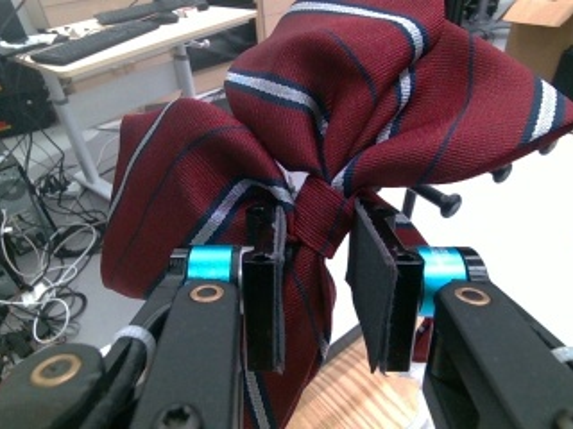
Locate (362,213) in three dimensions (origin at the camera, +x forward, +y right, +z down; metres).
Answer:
(0.091, 0.018, 0.000)

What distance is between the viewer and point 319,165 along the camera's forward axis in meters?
0.09

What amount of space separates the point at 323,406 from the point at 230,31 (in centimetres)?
289.8

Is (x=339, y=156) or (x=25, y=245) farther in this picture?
(x=25, y=245)

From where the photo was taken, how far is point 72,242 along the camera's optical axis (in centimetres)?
148.0

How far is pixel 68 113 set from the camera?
1484 millimetres

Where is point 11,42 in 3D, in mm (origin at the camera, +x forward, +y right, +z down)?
(1299, -939, -590)

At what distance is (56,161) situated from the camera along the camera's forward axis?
200.3cm

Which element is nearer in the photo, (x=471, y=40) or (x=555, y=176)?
(x=471, y=40)

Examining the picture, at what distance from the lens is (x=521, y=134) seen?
0.270 ft

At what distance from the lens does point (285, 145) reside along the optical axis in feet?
0.29

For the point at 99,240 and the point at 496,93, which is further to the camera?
the point at 99,240

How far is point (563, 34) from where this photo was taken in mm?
1840

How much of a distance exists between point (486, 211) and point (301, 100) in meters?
0.45

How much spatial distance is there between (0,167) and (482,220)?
4.815ft

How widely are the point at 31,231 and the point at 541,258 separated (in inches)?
61.99

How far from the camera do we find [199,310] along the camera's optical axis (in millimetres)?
61

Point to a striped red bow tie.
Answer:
(348,115)
